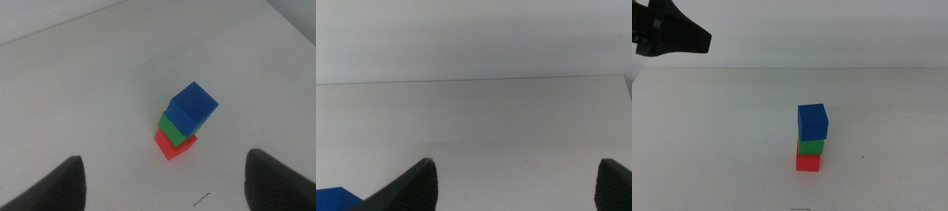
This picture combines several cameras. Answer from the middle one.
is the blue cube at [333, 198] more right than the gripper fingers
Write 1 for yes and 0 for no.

0

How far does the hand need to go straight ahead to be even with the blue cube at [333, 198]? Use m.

0.20 m

